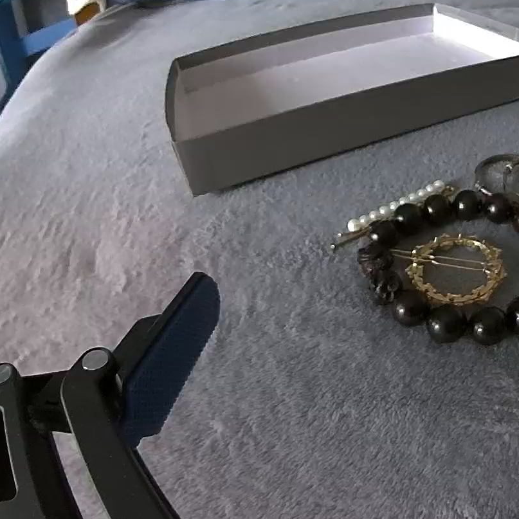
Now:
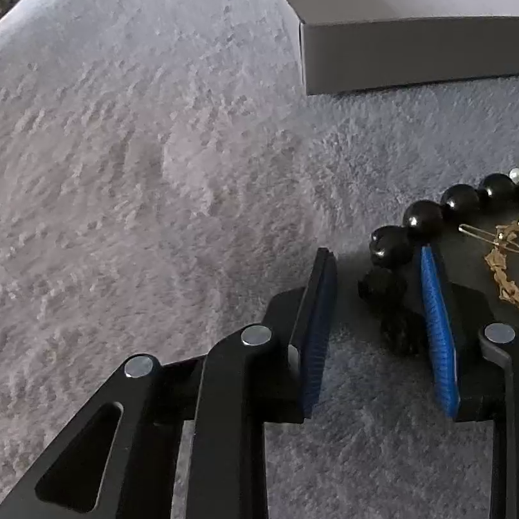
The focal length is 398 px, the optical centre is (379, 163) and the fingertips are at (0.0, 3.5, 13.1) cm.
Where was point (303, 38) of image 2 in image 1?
[178, 153]
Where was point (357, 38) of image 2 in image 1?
[222, 144]
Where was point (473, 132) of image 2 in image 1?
[323, 199]
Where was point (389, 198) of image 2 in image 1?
[248, 261]
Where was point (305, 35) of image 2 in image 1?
[178, 150]
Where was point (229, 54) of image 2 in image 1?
[144, 173]
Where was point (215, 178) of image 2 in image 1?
[128, 267]
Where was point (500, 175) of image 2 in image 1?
[342, 230]
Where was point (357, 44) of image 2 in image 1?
[218, 150]
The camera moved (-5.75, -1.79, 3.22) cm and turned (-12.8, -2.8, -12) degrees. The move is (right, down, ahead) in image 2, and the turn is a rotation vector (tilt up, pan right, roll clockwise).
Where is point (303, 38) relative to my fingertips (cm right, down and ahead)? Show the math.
Same point in image 1: (178, 153)
Lens distortion: too large to triangulate
Depth by eye ~ 15.0 cm
Right of the camera ~ -3.0 cm
Down from the camera ~ -5.0 cm
Offset = (right, down, depth) - fingertips = (-3.0, -5.0, 15.0) - (0.0, 3.5, 13.1) = (-3.0, -8.5, 1.9) cm
Would closing now pinch that exact spot? no
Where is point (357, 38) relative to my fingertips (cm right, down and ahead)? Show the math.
Same point in image 1: (222, 144)
Lens distortion: too large to triangulate
Depth by eye ~ 15.6 cm
Right of the camera ~ -0.9 cm
Down from the camera ~ -5.1 cm
Offset = (right, down, depth) - fingertips = (-0.9, -5.1, 15.6) - (0.0, 3.5, 13.1) = (-0.9, -8.6, 2.5) cm
Would closing now pinch that exact spot? no
